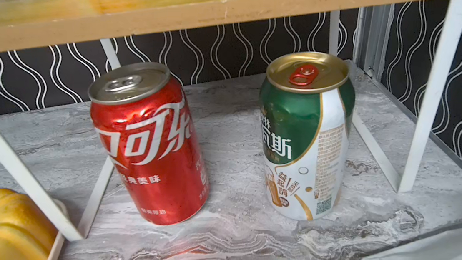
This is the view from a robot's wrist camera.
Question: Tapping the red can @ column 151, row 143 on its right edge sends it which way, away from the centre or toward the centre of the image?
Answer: away from the centre

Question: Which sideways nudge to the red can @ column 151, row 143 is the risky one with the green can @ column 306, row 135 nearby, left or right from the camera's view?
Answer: right

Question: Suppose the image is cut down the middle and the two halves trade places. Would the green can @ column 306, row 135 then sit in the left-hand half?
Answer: yes

